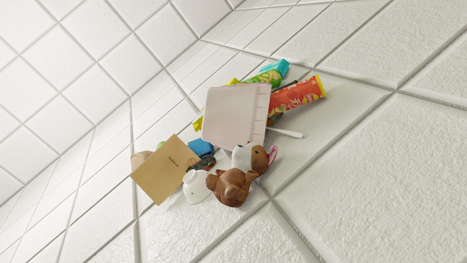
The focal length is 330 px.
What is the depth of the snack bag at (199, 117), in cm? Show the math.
Opposite edges: (235, 78), (193, 128)
Real size ≈ 25.1 cm
Size in the image = sqrt((235 - 193)^2 + (128 - 78)^2) = 65 px
Distance = focal length * real size / size in the image = 330 * 25.1 / 65 = 127.4 cm
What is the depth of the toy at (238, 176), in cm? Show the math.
Opposite edges: (272, 145), (228, 206)
Real size ≈ 19.7 cm
Size in the image = sqrt((272 - 228)^2 + (206 - 145)^2) = 75 px
Distance = focal length * real size / size in the image = 330 * 19.7 / 75 = 86.7 cm
